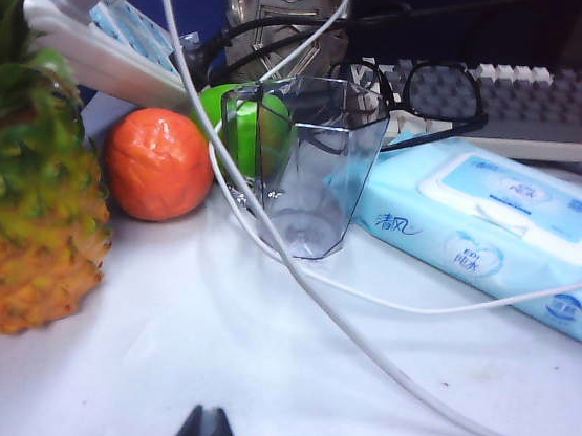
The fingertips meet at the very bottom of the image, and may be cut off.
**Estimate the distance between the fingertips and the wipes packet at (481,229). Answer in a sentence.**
The gap from the gripper tips to the wipes packet at (481,229) is around 9.9 in.

